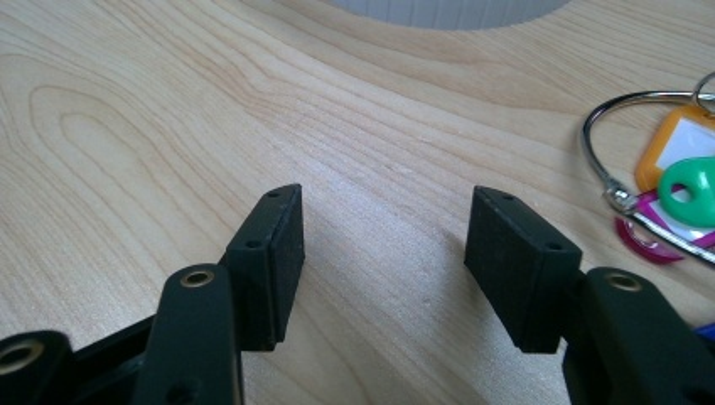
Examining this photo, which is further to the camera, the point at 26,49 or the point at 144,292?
the point at 26,49

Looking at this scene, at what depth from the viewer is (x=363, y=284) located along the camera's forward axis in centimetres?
10.5

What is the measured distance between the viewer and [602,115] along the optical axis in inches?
5.39

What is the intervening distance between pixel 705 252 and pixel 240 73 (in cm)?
16.7

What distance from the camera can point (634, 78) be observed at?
14.7cm

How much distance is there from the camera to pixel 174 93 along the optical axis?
141 mm

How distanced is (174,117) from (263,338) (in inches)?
3.90

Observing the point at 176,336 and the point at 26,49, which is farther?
the point at 26,49

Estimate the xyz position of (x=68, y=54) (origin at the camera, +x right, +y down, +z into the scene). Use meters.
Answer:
(-0.121, -0.062, 0.152)

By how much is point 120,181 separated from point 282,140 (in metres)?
0.06

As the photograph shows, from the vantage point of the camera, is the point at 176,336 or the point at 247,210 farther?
the point at 247,210

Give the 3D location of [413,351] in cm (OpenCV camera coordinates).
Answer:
(1.5, 4.0, 9.7)

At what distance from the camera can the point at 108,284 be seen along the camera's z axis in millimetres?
105

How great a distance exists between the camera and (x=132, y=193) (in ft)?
0.39

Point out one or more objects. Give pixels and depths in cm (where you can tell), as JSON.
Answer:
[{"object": "orange tag", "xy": [673, 152], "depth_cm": 12.3}, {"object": "magenta tag", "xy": [645, 242], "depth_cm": 11.0}, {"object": "green tag", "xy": [687, 191], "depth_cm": 11.3}, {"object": "metal ring", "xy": [604, 169]}]

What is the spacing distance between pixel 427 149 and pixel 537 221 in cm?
5.8

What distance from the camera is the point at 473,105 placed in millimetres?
139

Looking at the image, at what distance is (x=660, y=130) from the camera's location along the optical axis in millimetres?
130
